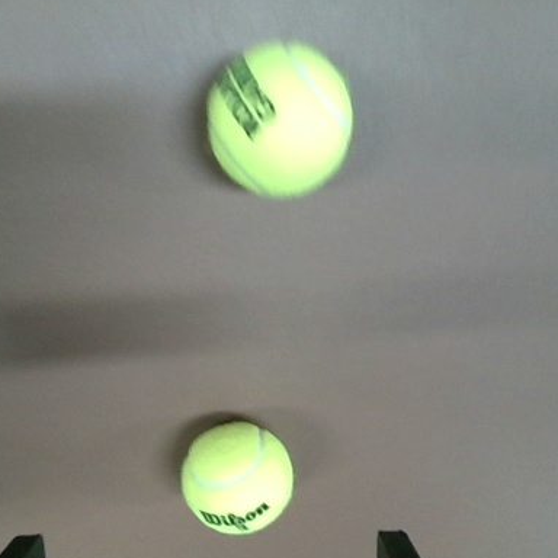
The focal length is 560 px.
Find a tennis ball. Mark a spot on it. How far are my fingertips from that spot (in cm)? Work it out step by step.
Where the fingertips would meet: pixel (212, 542), depth ~ 16.4 cm
Tennis ball: pixel (279, 106), depth ~ 24.2 cm
Ahead = object depth - fingertip depth = 24.2 - 16.4 = 7.8 cm
Right of the fingertips ~ 2.4 cm
Down from the fingertips ~ -15.9 cm
Straight-line distance = sqrt(ahead**2 + right**2 + down**2) = sqrt(7.8**2 + 2.4**2 + (-15.9)**2) = 17.9 cm
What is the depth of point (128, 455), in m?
0.369
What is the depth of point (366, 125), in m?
0.302
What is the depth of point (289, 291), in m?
0.337
